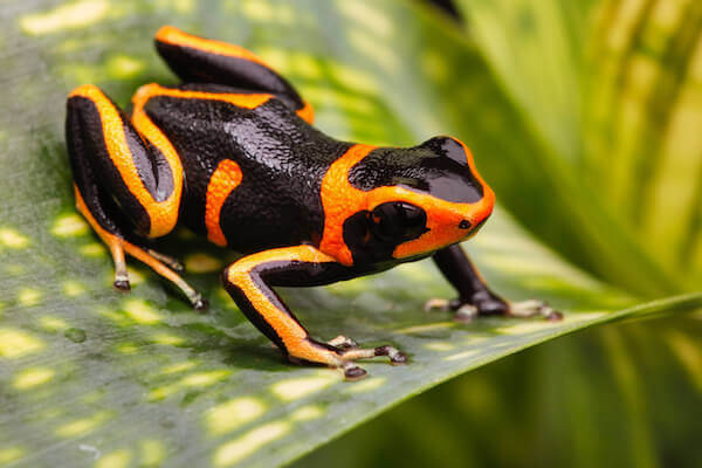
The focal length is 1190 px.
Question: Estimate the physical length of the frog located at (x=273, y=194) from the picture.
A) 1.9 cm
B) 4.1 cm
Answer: A)

